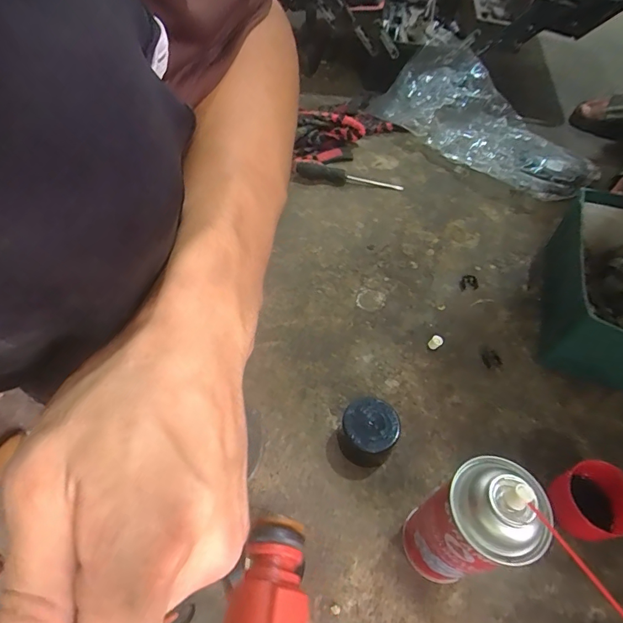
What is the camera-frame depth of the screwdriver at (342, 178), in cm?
73.4
